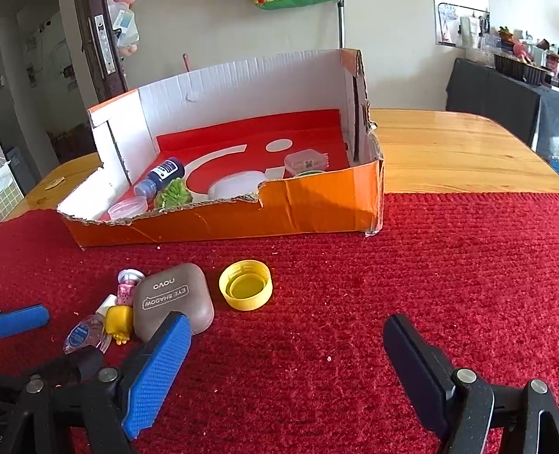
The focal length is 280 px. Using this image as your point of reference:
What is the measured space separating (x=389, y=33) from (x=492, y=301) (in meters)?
1.304

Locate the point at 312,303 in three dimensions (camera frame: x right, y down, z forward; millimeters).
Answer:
(19, 43, 156)

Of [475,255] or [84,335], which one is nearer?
[84,335]

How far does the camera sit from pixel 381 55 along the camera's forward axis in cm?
106.7

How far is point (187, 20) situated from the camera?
1.069m

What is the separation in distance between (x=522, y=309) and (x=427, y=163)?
196 millimetres

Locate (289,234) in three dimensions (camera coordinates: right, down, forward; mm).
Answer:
(7, 6, 204)

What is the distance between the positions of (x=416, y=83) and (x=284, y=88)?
3.703 feet

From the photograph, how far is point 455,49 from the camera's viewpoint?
0.946 m

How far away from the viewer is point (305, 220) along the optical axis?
18.5 cm

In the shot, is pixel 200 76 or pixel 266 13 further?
pixel 266 13

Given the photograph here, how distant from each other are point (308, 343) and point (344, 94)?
0.294 m

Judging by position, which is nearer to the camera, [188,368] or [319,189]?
[188,368]

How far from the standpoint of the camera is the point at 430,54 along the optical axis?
0.999 meters

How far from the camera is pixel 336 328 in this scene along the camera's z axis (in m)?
0.141

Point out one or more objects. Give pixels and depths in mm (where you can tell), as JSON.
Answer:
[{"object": "clear bottle", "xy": [85, 338]}, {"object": "yellow cap", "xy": [246, 284], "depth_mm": 169}, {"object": "brown eye-shadow case", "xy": [172, 298], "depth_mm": 149}, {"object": "orange cardboard box", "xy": [241, 218], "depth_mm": 183}]

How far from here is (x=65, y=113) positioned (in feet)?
11.155

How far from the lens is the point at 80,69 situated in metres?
1.261
